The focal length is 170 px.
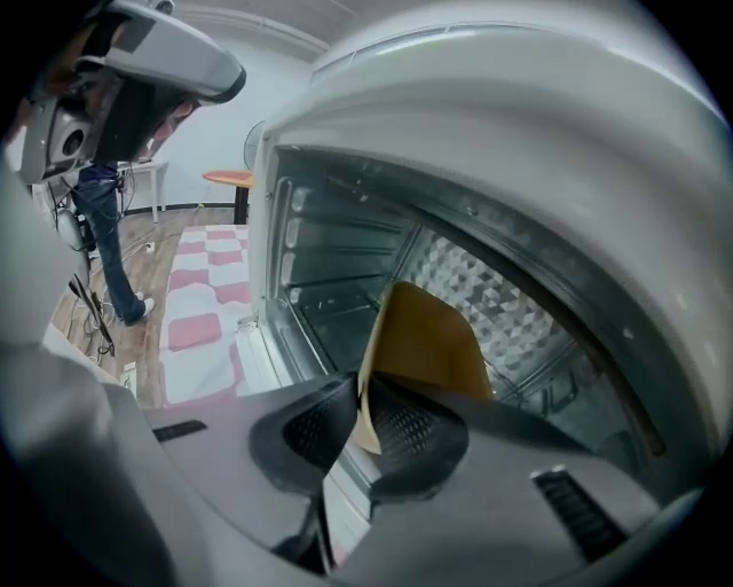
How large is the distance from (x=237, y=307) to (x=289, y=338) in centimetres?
11.7

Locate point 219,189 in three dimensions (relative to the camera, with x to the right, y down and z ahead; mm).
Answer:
(-2174, -1462, 1841)

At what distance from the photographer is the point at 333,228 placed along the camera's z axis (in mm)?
197

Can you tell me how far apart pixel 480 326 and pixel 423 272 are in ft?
0.417

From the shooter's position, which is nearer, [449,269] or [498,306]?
[498,306]

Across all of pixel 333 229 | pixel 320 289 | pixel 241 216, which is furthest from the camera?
pixel 241 216

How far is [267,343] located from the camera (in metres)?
0.202

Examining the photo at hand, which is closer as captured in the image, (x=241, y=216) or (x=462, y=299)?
(x=462, y=299)

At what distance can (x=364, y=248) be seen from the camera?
249 mm

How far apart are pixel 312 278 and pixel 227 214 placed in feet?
8.865

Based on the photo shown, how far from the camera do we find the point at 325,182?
0.507 ft

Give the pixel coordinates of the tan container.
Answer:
[426, 338]

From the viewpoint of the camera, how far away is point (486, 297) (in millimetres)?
222

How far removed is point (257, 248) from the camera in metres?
0.158

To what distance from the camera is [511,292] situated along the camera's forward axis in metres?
0.196

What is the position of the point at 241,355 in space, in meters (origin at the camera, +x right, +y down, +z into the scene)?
(-0.159, 0.083, 0.180)

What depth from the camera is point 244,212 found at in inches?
50.36

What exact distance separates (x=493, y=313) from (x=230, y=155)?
3.210 meters
